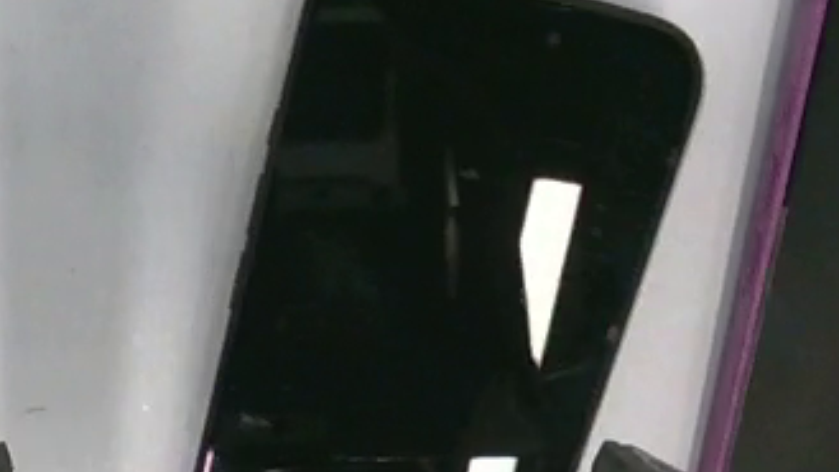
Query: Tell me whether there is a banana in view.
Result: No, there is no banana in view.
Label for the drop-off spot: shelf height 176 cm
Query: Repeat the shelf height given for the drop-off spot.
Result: The shelf height given is 176 cm.
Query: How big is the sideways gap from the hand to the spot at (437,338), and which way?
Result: About 25 mm to the right.
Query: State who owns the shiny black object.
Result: Can't tell from the photo.
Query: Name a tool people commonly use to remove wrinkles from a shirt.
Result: A clothes iron.
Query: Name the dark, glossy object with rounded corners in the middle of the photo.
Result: It looks like a smartphone with its screen off.
